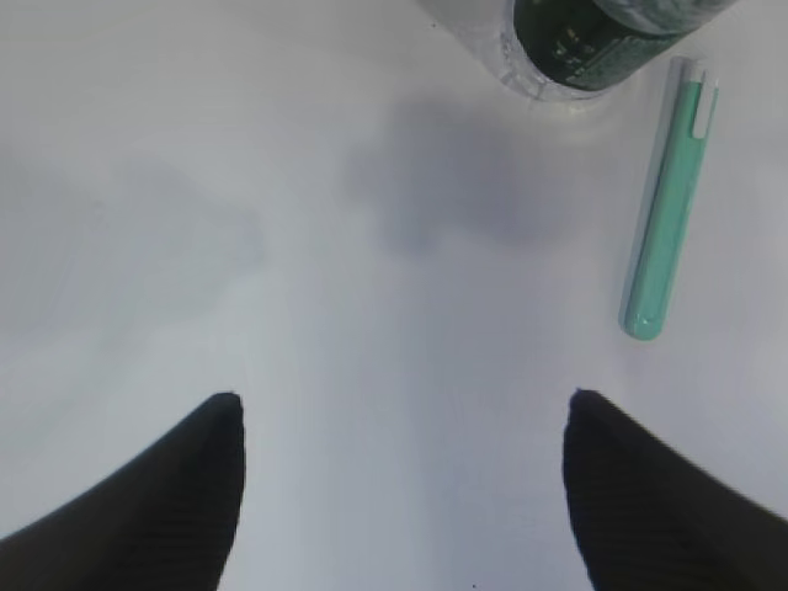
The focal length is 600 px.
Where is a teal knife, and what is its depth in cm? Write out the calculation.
Pixel: (667, 209)
Edge pixels: (639, 339), (704, 66)
Size in the image = √((704 - 639)² + (339 - 66)²) = 281 px
Real size ≈ 12.4 cm
Distance from the camera = focal length × real size / size in the image = 600 × 12.4 / 281 = 26.5 cm
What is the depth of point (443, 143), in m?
0.267
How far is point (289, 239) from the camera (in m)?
0.260
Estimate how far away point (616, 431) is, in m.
0.099
